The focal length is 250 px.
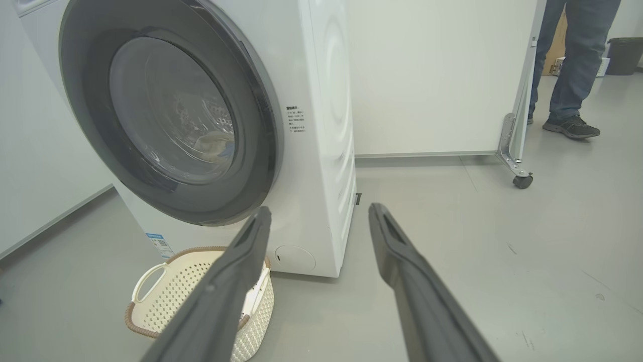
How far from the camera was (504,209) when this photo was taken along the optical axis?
2.743 feet

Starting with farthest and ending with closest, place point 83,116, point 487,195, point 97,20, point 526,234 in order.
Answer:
point 487,195 → point 526,234 → point 83,116 → point 97,20

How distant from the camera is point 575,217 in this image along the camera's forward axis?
2.474ft

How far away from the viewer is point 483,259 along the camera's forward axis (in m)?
0.674

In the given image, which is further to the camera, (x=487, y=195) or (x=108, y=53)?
(x=487, y=195)

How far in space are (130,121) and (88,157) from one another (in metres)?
0.952

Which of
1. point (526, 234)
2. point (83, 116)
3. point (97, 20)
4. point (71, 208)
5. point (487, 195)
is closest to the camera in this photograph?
point (97, 20)

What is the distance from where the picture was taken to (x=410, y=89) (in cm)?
98.4

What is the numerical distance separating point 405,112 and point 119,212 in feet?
4.534

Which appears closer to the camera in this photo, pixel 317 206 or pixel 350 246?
pixel 317 206

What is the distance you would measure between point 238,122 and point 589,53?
5.445 ft

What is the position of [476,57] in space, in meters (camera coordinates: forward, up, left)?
(0.896, 0.452, -0.574)

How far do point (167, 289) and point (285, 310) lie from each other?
0.299 meters

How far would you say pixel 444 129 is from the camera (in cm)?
104.5

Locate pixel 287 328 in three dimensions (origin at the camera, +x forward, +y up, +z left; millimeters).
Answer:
(577, -344, 77)

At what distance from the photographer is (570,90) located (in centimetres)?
121.3

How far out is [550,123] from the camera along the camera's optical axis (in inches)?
52.59

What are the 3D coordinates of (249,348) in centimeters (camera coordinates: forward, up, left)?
(50.3, -34.3, 14.3)

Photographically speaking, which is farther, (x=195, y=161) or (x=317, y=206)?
(x=195, y=161)

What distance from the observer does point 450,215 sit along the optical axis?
0.845m

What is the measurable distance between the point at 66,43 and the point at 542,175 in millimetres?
1485

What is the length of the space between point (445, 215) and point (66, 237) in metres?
1.542

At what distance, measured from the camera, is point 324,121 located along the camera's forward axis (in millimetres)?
475
